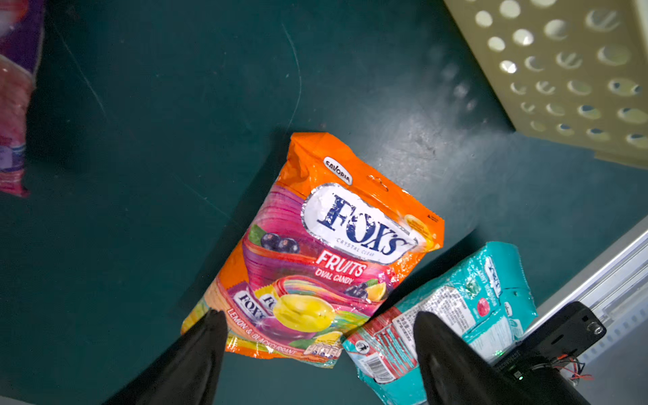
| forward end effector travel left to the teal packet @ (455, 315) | 2.6 in |
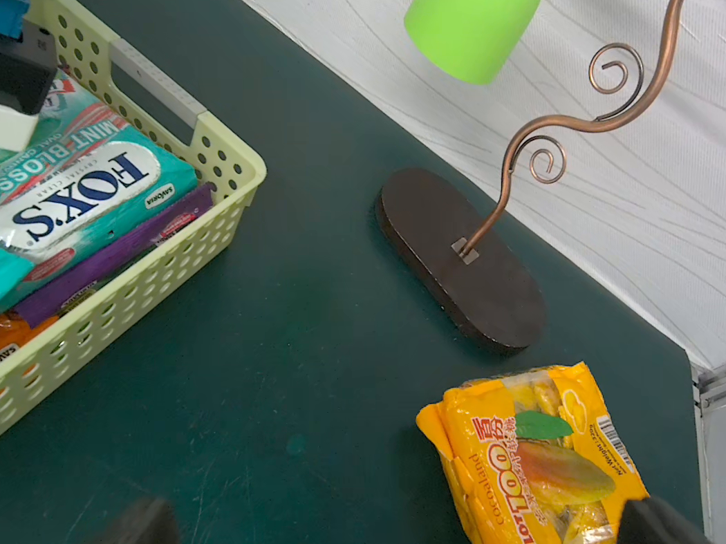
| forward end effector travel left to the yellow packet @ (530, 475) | 7.2 in |
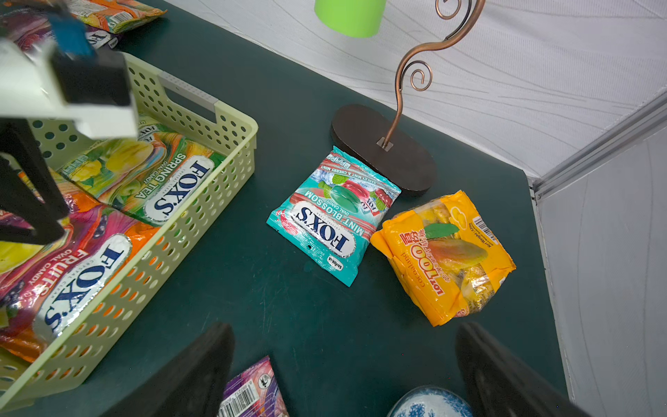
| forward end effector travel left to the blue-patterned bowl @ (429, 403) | 2.6 in |
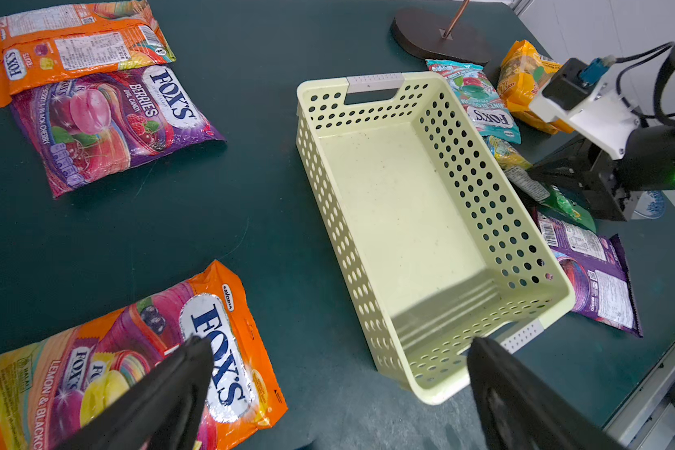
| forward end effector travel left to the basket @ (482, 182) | 10.2 in |
